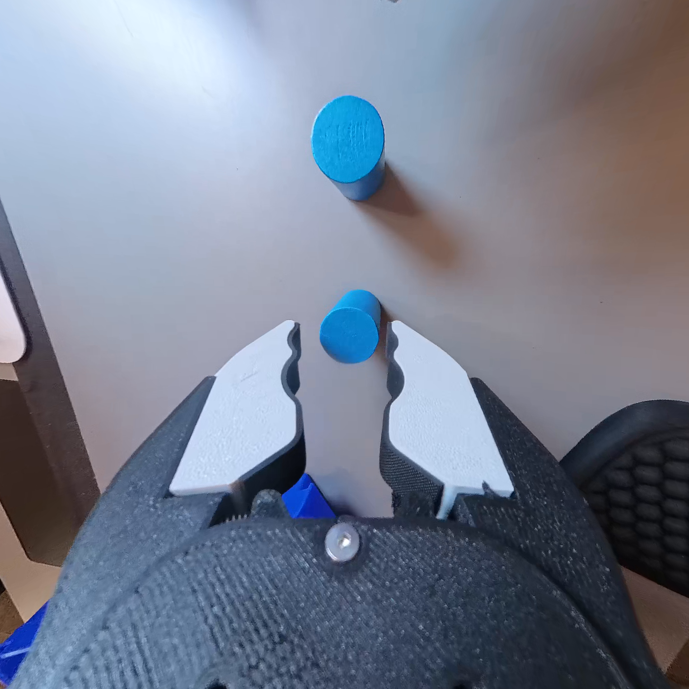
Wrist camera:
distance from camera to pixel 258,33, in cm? approx. 15.5 centimeters
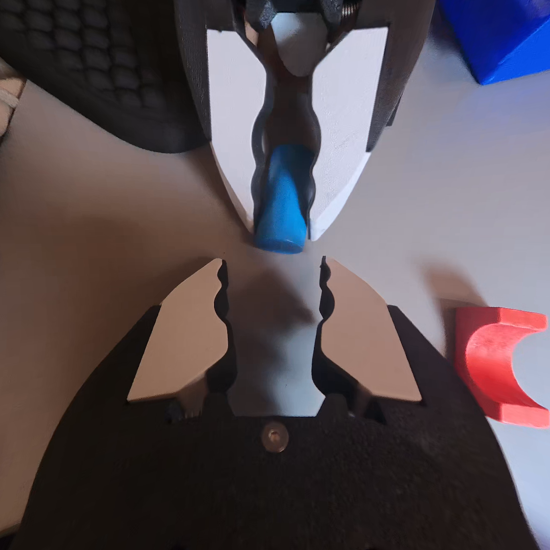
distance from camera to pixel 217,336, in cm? approx. 7.8 centimeters
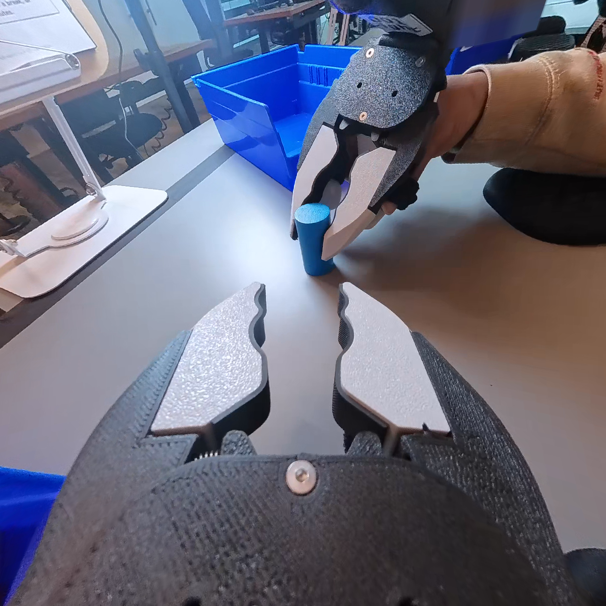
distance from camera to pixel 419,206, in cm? approx. 28.9 centimeters
